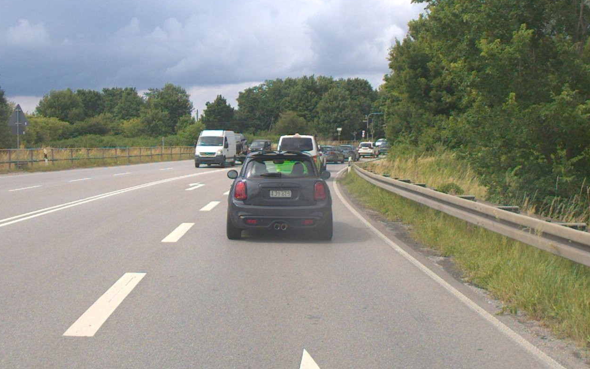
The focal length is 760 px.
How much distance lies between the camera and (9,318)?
655 cm

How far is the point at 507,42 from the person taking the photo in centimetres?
1631

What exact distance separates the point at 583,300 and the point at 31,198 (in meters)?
17.3

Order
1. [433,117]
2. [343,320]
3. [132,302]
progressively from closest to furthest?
1. [343,320]
2. [132,302]
3. [433,117]

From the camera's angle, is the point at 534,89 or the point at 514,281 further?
the point at 534,89

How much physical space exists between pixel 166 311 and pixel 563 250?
3.92 meters

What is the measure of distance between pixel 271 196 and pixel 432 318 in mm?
5113

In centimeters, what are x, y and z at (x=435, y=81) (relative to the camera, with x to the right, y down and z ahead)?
(820, -574, 4470)

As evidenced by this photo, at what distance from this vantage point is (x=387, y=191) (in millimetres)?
19947

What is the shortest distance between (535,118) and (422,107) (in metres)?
32.1

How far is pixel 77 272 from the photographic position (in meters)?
8.91

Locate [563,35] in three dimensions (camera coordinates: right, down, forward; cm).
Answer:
(497, -263, 1430)

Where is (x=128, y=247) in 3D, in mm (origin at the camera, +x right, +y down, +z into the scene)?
(-2498, 907, 11311)

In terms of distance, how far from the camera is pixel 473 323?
6767 mm

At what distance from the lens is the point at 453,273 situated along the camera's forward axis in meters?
9.26

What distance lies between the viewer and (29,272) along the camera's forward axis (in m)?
8.92

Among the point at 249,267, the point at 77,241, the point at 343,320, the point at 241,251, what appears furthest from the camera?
the point at 77,241

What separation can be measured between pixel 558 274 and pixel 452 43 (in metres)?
10.1

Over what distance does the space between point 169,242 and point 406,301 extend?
525 cm

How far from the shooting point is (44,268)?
363 inches

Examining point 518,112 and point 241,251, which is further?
point 518,112

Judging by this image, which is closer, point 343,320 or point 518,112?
point 343,320

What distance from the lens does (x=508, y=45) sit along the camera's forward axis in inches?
619
